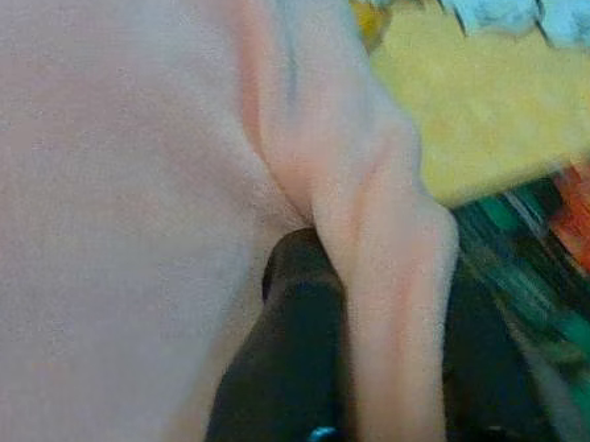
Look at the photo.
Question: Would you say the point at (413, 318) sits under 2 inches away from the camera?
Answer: Nope

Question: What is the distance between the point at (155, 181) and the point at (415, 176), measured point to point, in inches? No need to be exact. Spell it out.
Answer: Two inches

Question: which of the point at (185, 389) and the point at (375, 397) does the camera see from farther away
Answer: The point at (185, 389)

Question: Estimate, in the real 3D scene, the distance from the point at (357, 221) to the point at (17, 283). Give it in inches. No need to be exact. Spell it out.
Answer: Two inches

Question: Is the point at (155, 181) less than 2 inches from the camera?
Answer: Nope

